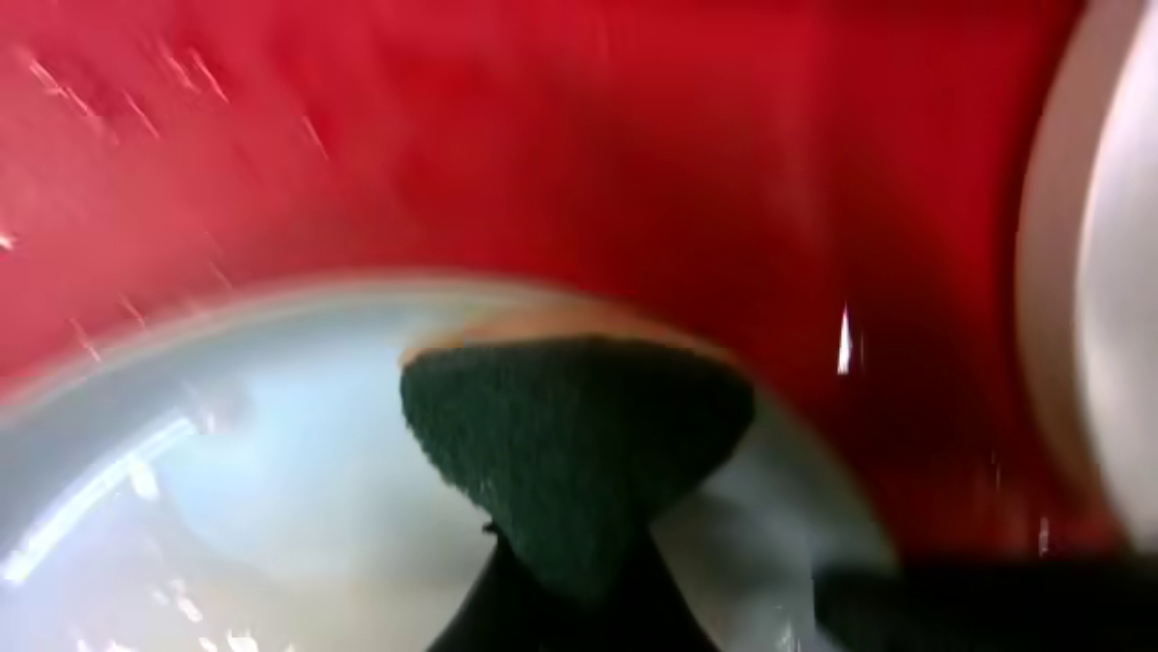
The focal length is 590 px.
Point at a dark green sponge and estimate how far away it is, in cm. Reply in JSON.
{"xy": [576, 428], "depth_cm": 7.4}
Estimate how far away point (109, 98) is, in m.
0.091
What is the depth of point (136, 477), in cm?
9.5
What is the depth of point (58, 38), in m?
0.089
